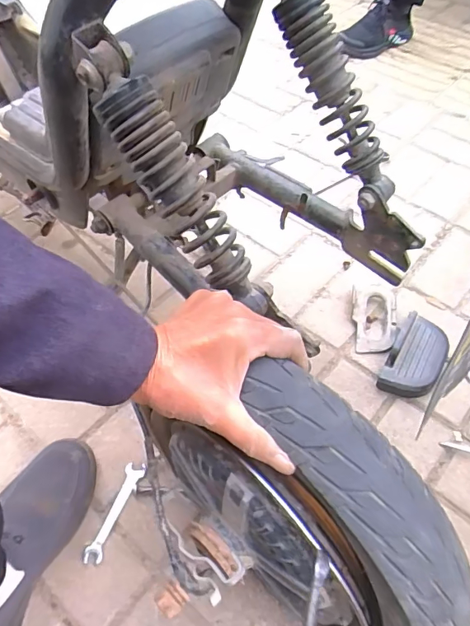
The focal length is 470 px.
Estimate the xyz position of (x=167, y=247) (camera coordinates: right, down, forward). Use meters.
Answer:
(-0.077, -0.075, 0.537)

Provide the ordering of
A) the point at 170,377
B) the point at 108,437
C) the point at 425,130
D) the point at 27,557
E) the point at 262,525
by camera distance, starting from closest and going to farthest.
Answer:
the point at 170,377 → the point at 262,525 → the point at 27,557 → the point at 108,437 → the point at 425,130

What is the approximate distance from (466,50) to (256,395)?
1687 mm

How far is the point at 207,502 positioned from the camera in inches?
16.74

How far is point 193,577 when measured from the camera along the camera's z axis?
38.5 cm

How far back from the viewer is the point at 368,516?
0.28 meters

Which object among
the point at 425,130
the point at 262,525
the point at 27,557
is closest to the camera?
the point at 262,525

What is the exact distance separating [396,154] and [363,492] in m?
1.02

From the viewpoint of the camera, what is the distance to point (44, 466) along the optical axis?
0.59 meters

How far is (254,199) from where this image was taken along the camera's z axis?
0.96 m

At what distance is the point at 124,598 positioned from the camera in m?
0.55

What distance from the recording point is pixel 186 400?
30.5 cm

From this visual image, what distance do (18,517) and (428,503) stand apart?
18.10 inches

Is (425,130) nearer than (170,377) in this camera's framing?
No

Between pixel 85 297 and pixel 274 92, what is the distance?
119.6 cm

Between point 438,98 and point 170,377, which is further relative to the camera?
point 438,98

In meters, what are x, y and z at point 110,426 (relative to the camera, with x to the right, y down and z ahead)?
(-0.181, 0.165, 0.677)

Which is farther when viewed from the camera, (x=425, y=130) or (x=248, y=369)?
(x=425, y=130)

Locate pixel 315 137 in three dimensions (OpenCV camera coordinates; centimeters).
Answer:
(19.6, -42.8, 113.5)

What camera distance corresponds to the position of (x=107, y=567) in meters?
0.57

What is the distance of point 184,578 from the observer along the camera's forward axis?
0.39 meters

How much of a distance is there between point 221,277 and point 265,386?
12.3 cm

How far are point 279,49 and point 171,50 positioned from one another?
1.09 m
